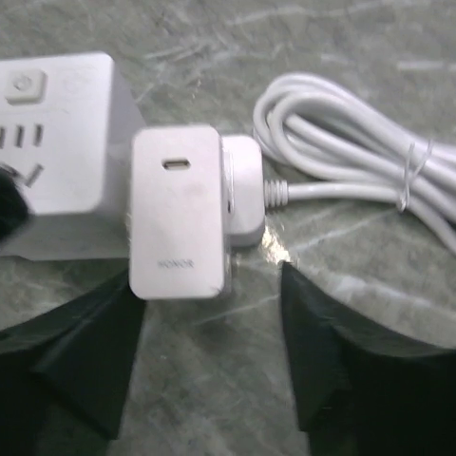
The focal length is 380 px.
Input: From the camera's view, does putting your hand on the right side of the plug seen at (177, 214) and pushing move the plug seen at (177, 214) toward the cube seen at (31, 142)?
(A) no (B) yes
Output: (B)
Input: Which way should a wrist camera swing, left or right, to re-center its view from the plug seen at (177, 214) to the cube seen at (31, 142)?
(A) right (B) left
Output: (B)
